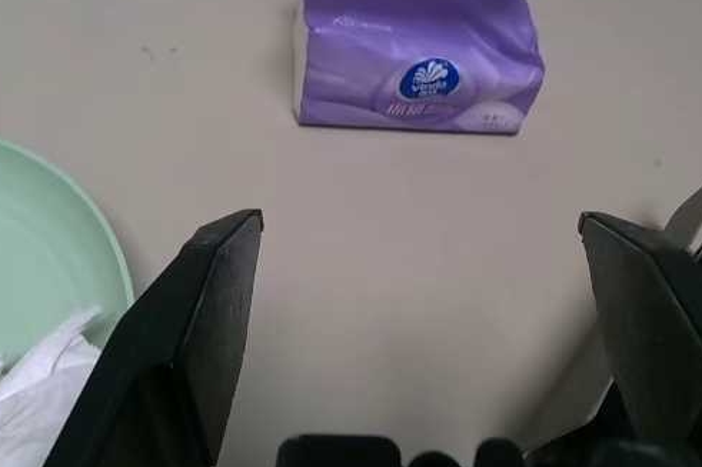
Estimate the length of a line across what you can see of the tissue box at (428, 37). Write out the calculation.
Actual size ~ 11.2 cm
Edges: (297, 29), (536, 44)
Size in pixels = sqrt((536 - 297)**2 + (44 - 29)**2) = 239 px
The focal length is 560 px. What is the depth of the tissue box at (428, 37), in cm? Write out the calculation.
Depth = focal length * actual size / size in pixels = 560 * 11.2 / 239 = 26.2 cm
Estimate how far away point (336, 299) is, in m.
0.21
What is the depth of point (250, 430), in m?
0.17
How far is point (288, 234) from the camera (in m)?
0.23
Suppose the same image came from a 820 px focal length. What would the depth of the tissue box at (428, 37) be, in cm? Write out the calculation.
Depth = focal length * actual size / size in pixels = 820 * 11.2 / 239 = 38.4 cm
